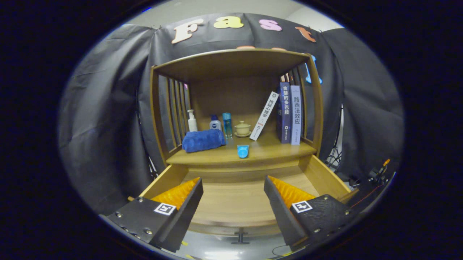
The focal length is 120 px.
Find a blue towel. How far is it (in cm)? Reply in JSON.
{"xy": [208, 139], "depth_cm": 46.0}
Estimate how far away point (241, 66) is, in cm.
43.0
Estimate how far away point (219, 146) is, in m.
0.485
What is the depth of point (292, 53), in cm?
27.5
